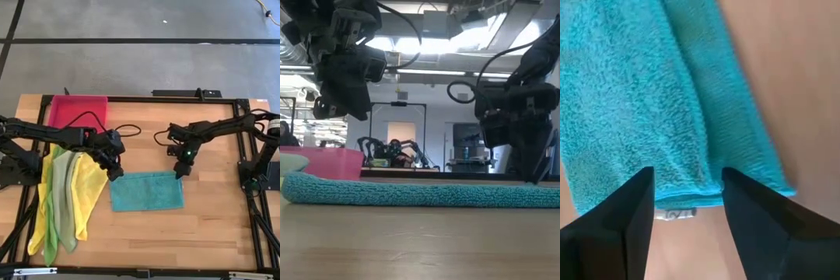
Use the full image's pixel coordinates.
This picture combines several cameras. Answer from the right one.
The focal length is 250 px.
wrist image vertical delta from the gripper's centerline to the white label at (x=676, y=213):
down by 3 centimeters
